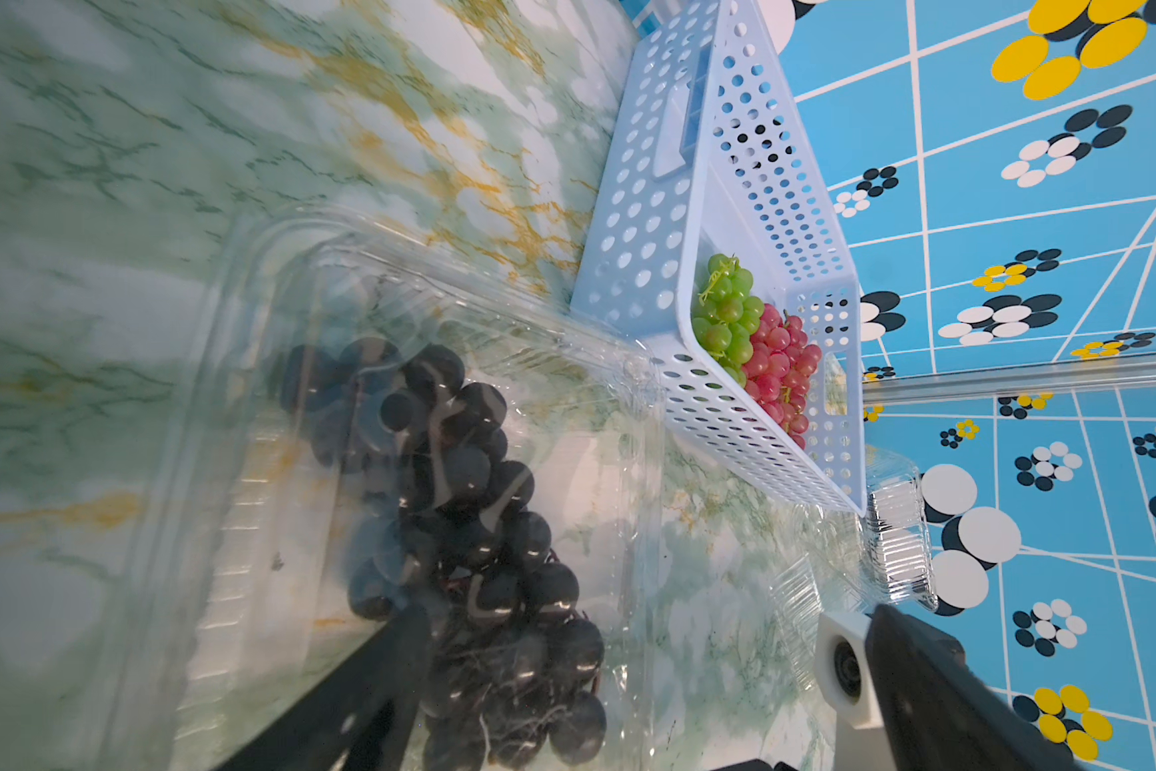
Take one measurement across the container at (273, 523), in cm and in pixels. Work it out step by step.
Actual size ≈ 22.8 cm
Opposite edges: (148, 501), (659, 521)
Size in pixels = √((659 − 148)² + (521 − 501)²) = 511 px
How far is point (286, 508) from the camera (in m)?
0.136
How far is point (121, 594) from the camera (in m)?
0.109
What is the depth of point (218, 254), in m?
0.129
